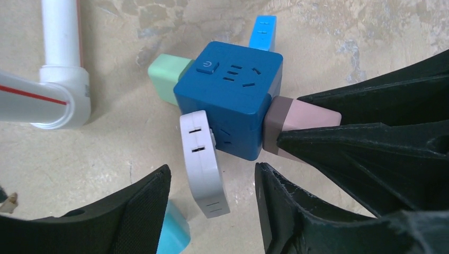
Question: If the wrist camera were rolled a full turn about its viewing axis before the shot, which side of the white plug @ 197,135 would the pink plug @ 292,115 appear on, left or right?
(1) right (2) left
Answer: (1) right

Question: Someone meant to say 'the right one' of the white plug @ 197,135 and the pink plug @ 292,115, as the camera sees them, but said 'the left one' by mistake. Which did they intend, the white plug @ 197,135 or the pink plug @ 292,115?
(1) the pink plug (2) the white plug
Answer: (1) the pink plug

